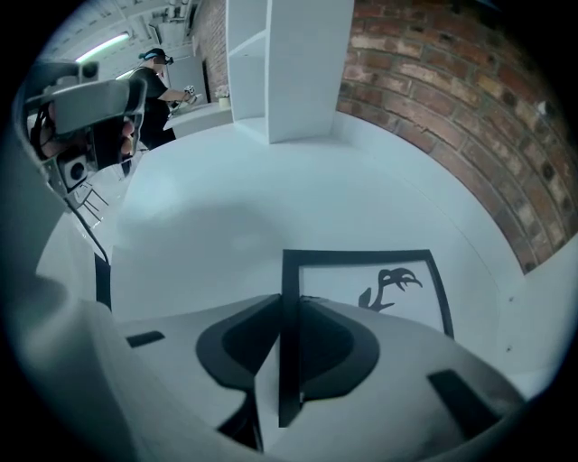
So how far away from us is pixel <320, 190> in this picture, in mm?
around 205 millimetres
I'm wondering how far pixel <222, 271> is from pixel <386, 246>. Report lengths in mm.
around 193 millimetres
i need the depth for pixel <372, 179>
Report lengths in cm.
around 24 centimetres
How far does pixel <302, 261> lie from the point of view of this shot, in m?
around 0.14 metres
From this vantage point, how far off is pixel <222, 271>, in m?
around 0.13 metres
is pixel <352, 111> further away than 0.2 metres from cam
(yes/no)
yes
